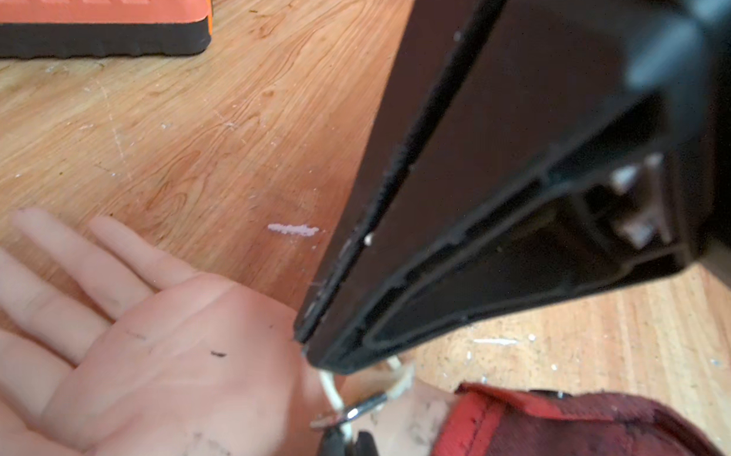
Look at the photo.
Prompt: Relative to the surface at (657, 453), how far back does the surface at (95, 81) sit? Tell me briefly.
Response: The surface at (95, 81) sits 19.3 cm further back.

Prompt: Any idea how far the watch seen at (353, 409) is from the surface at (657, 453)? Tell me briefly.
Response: It's about 7.2 cm.

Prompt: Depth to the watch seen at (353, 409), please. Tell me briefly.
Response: 10.0 cm, roughly.

